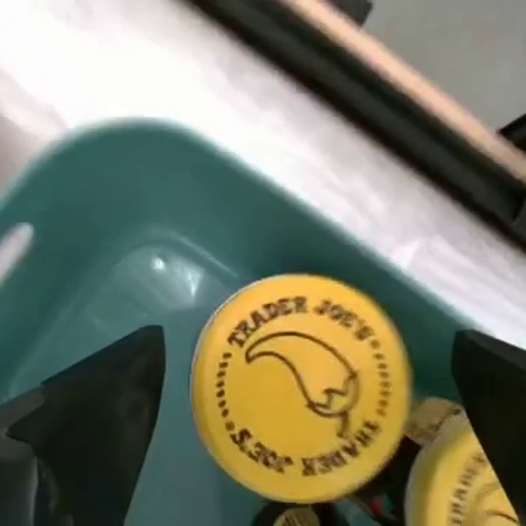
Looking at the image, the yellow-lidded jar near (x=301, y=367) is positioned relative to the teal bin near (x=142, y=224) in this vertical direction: down.
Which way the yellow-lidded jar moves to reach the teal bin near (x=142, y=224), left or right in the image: left.
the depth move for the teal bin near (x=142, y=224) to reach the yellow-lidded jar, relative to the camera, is closer
